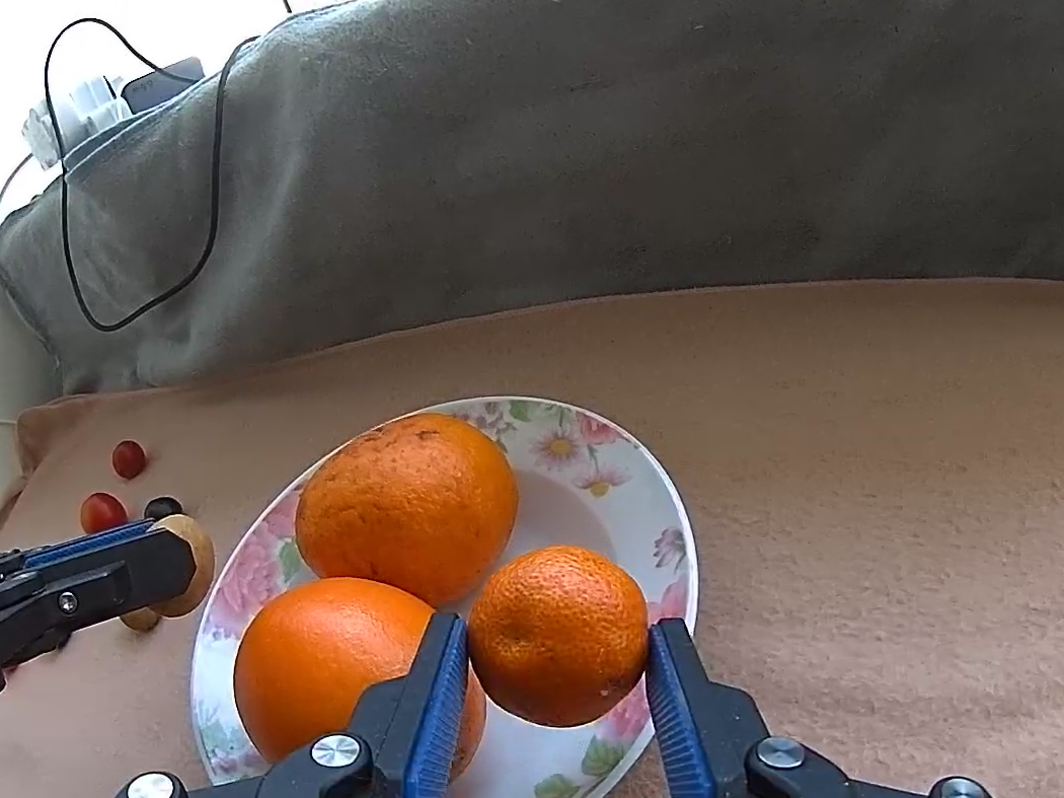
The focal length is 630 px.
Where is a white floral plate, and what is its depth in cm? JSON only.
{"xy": [588, 487], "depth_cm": 21.4}
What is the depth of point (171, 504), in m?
0.308
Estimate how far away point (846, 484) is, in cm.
20.3
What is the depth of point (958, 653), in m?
0.150
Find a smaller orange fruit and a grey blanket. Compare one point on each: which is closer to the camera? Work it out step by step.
Smaller orange fruit: pixel (559, 620), depth: about 11.0 cm
Grey blanket: pixel (785, 93), depth: about 20.3 cm
Comparison: 11.0 < 20.3
Answer: smaller orange fruit
